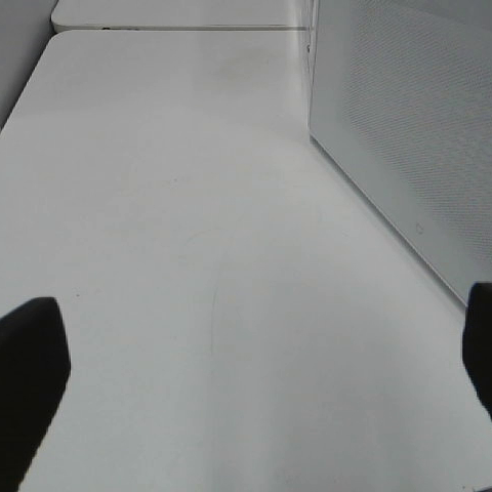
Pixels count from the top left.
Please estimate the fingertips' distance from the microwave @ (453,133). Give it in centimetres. roughly 28.3 cm
